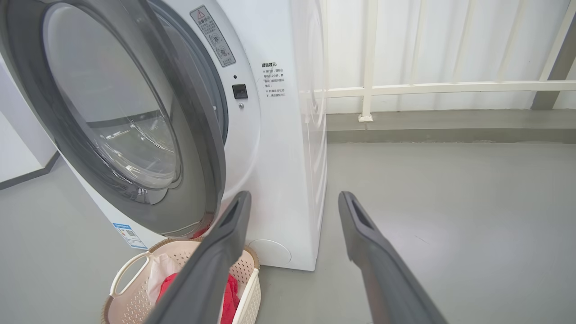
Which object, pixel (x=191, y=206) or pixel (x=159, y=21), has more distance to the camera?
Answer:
Pixel (x=191, y=206)
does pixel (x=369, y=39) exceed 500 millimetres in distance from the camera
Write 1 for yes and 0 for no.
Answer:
1
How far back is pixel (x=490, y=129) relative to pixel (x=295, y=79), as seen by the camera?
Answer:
About 732 millimetres
